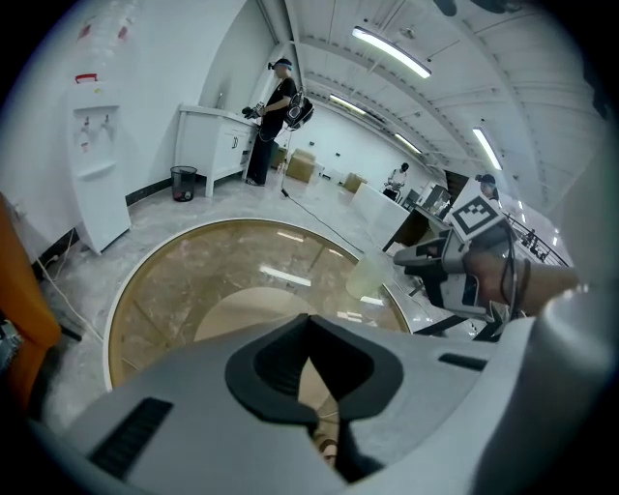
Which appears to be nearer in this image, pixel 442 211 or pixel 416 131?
pixel 442 211

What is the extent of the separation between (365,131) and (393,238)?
5.095 metres

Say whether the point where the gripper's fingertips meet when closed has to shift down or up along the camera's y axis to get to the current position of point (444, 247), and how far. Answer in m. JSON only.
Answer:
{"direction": "up", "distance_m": 0.049}

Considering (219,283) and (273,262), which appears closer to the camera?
(219,283)

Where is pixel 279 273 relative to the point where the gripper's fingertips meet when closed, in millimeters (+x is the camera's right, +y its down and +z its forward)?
(-109, 46, 401)

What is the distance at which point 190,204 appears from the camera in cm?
106.6

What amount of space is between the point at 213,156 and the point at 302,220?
109.6cm

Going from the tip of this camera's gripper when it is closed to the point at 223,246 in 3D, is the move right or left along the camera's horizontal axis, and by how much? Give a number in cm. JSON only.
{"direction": "left", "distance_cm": 23.4}

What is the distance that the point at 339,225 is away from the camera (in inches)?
77.93

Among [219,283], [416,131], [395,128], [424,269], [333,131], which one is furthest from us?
[333,131]

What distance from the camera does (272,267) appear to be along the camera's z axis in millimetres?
493

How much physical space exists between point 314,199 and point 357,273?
2323mm

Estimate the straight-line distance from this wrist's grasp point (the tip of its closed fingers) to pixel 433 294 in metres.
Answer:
0.210

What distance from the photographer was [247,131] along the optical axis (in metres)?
1.391

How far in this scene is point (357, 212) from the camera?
3103 millimetres

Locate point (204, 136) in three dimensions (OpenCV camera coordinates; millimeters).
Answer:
(-887, -937, 940)

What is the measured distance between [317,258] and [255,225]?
9.34 inches

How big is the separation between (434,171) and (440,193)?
4.921 ft

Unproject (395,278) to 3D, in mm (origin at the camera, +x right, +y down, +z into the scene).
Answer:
(948, 367, 1437)

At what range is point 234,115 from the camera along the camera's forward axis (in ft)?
3.191

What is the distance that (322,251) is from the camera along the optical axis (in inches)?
20.30

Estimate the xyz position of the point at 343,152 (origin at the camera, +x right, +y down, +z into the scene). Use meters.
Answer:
(1.392, -3.574, 5.016)

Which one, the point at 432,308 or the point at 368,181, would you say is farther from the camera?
the point at 368,181

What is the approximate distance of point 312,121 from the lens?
4421 millimetres

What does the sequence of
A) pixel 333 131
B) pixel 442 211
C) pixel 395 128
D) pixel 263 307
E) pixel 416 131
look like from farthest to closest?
pixel 333 131 > pixel 395 128 > pixel 416 131 > pixel 442 211 > pixel 263 307

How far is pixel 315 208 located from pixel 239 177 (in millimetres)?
1258

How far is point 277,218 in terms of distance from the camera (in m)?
1.440
